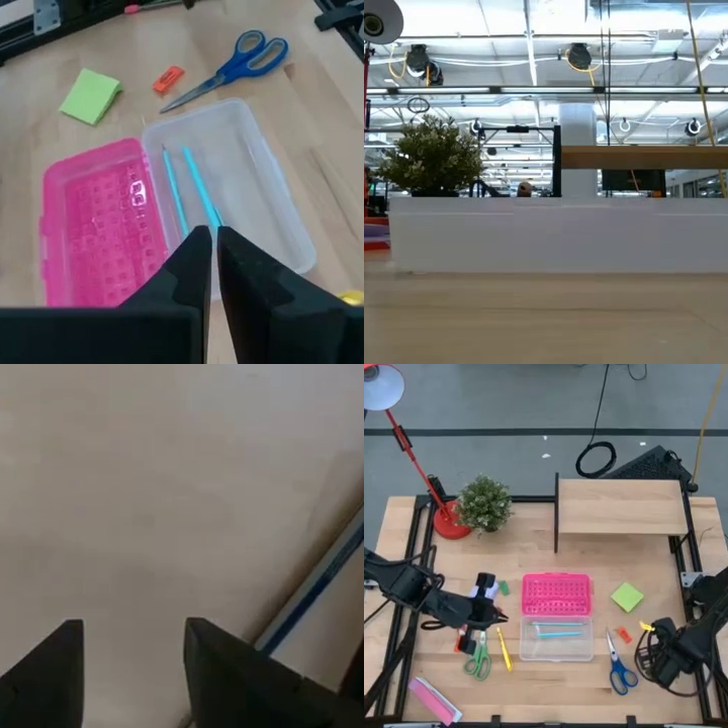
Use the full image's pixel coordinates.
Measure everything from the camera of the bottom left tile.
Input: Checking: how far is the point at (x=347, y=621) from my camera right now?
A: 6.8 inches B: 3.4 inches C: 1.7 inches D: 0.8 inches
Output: A: 6.8 inches
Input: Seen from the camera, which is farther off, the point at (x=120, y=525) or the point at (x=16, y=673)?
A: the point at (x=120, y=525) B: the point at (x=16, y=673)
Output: A: the point at (x=120, y=525)
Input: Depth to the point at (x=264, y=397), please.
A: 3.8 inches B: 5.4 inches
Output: B: 5.4 inches
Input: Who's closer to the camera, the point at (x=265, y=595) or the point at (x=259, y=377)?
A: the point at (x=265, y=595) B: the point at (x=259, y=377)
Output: B: the point at (x=259, y=377)
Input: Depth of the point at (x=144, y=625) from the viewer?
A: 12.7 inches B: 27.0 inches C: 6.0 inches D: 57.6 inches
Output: C: 6.0 inches
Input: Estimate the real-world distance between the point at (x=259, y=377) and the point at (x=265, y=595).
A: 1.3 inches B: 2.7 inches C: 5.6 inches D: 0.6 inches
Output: B: 2.7 inches
